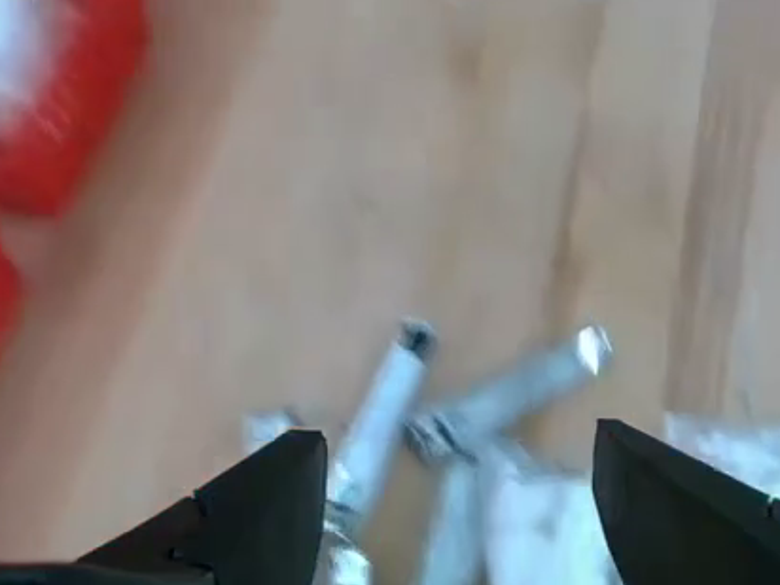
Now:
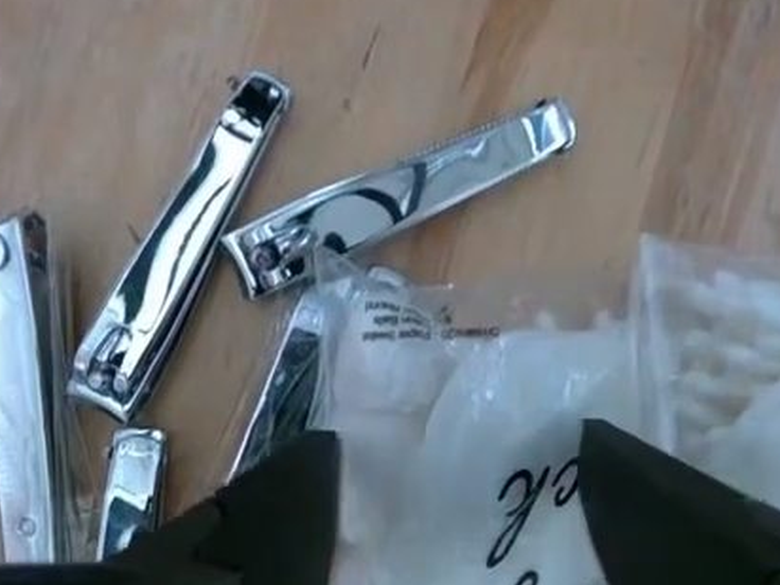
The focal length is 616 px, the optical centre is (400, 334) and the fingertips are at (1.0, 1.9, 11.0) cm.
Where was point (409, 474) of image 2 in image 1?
[545, 569]
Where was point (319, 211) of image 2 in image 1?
[465, 407]
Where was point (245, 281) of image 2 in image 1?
[420, 451]
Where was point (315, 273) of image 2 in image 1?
[466, 446]
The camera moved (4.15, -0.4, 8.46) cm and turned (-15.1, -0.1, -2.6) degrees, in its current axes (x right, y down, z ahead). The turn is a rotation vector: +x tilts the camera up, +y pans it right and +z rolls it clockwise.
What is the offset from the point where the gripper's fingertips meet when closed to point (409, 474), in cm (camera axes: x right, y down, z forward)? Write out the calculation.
Match in image 1: (545, 569)
Lens distortion: small
Corrected for the turn = (545, 569) rotated by (15.1, 0.1, 2.6) degrees = (531, 402)
Parallax in x = 531 - 409 = 122 px
Pixels from centre = 531 - 400 = 131 px
Depth = (focal length · move right - pixels from centre · move ahead) / parallax = (616 · 4.15 - 131 · 8.46) / 122 = (2556.4 - 1108.26) / 122 = 1448.14 / 122 = 11.9 cm
Right of the camera = (x - centre x) · depth / focal length = (409 - 400) · 11.9 / 616 = 0.2 cm
Down from the camera = (y - centre y) · depth / focal length = (474 - 334) · 11.9 / 616 = 2.7 cm
Offset = (right, down, depth) - fingertips = (0.2, 2.7, 11.9) - (1.0, 1.9, 11.0) = (-0.8, 0.8, 0.9) cm
Would closing now pinch that exact spot? maybe
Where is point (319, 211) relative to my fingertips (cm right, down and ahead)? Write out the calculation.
Match in image 1: (465, 407)
Lens distortion: small
Corrected for the turn = (465, 407) rotated by (15.1, 0.1, 2.6) degrees = (467, 247)
Parallax in x = 467 - 319 = 148 px
Pixels from centre = 467 - 400 = 67 px
Depth = (focal length · move right - pixels from centre · move ahead) / parallax = (616 · 4.15 - 67 · 8.46) / 148 = (2556.4 - 566.82) / 148 = 1989.58 / 148 = 13.4 cm
Right of the camera = (x - centre x) · depth / focal length = (319 - 400) · 13.4 / 616 = -1.8 cm
Down from the camera = (y - centre y) · depth / focal length = (211 - 334) · 13.4 / 616 = -2.7 cm
Offset = (right, down, depth) - fingertips = (-1.8, -2.7, 13.4) - (1.0, 1.9, 11.0) = (-2.8, -4.6, 2.4) cm
Would closing now pinch that exact spot? no
